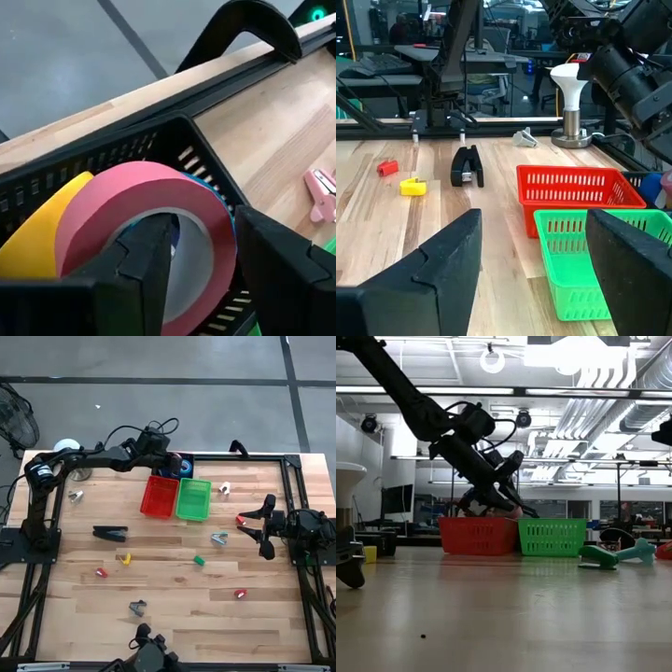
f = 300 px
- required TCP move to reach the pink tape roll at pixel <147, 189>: 0.019 m to the left, then 0.020 m up, then 0.015 m back.
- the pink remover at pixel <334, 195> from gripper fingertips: 0.201 m.
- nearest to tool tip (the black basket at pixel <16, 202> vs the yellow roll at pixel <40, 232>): The yellow roll.
